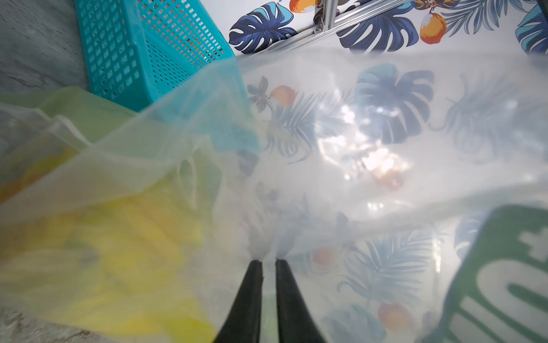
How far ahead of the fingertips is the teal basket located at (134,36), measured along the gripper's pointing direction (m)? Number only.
0.123
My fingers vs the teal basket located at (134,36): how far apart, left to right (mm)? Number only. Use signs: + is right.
-112
